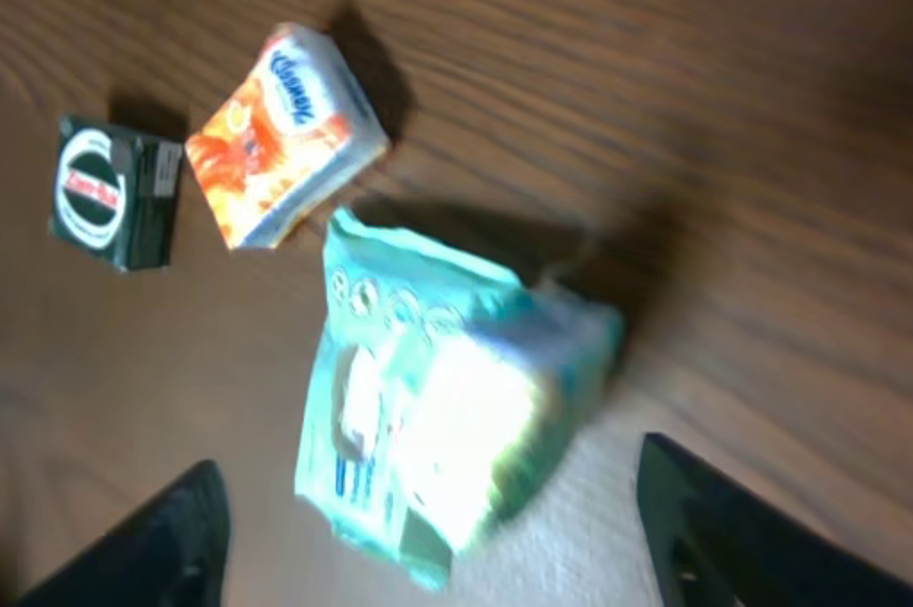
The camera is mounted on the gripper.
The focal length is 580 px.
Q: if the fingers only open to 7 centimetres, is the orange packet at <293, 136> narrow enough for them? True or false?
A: True.
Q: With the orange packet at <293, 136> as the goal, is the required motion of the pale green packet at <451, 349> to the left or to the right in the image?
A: left
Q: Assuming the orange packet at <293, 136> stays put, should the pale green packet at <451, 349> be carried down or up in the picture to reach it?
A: up
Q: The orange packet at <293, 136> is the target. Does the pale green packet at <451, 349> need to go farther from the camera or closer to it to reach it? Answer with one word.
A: farther
